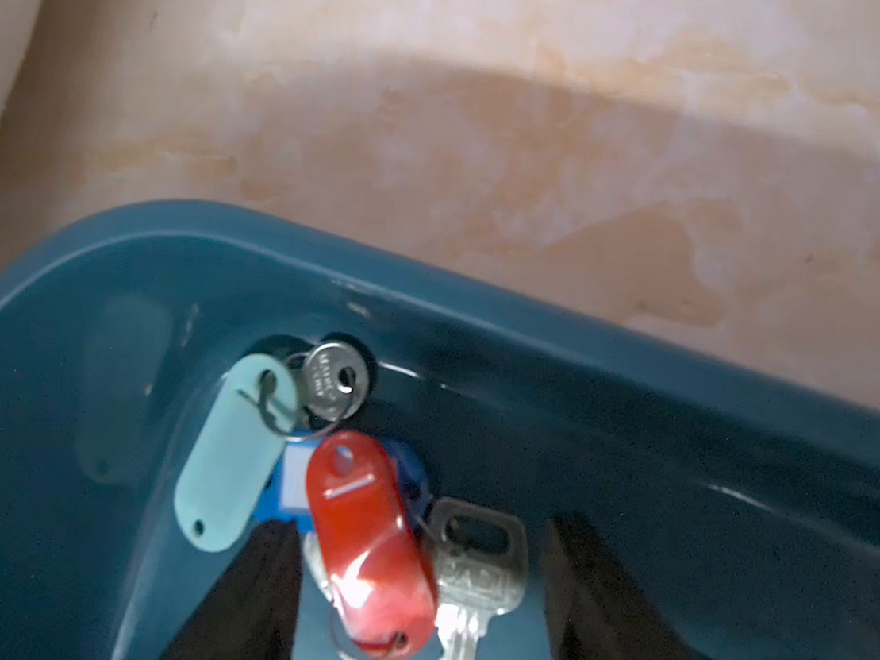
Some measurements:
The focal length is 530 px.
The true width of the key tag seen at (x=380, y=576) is 0.02 metres.
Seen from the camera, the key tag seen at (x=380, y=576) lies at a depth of 0.12 metres.
